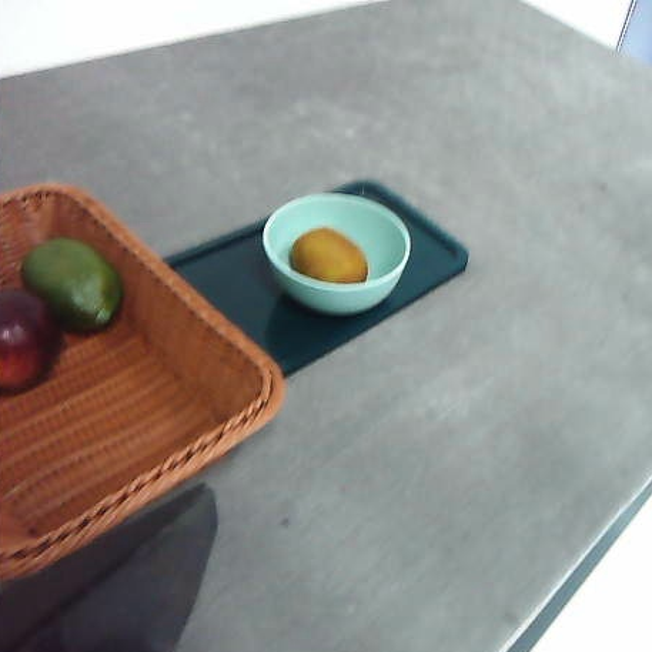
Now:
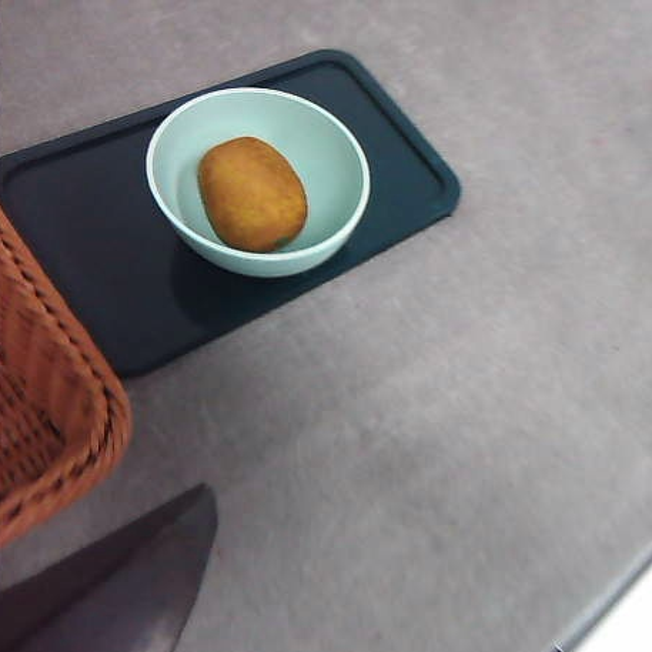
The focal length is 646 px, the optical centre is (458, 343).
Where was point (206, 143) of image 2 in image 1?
[297, 232]
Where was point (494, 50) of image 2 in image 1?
[473, 170]
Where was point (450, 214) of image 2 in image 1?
[462, 271]
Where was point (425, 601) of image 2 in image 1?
[497, 511]
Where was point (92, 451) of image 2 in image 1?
[264, 399]
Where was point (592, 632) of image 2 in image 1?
[625, 525]
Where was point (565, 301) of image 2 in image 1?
[558, 316]
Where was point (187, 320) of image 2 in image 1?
[295, 348]
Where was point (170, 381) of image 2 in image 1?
[290, 387]
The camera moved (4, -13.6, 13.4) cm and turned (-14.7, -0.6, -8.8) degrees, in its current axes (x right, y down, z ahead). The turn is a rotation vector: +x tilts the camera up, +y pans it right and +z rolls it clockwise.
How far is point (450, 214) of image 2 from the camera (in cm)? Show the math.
In image 1: (462, 271)
Lens distortion: small
With the camera's turn undone = (462, 271) rotated by (14.7, 0.6, 8.8) degrees = (494, 97)
Parallax in y = 97 - 214 = -117 px
Pixels from centre = 97 - 343 = -246 px
Depth = (focal length · move down - pixels from centre · move ahead) / parallax = (646 · (-13.6) - (-246) · 13.4) / (-117) = (-8785.6 - (-3296.4)) / (-117) = -5489.2 / (-117) = 46.9 cm
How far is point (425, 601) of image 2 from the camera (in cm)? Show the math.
In image 1: (497, 511)
Lens distortion: small
With the camera's turn undone = (497, 511) rotated by (14.7, 0.6, 8.8) degrees = (490, 347)
Parallax in y = 347 - 601 = -254 px
Pixels from centre = 347 - 343 = 4 px
Depth = (focal length · move down - pixels from centre · move ahead) / parallax = (646 · (-13.6) - 4 · 13.4) / (-254) = (-8785.6 - 53.6) / (-254) = -8839.2 / (-254) = 34.8 cm
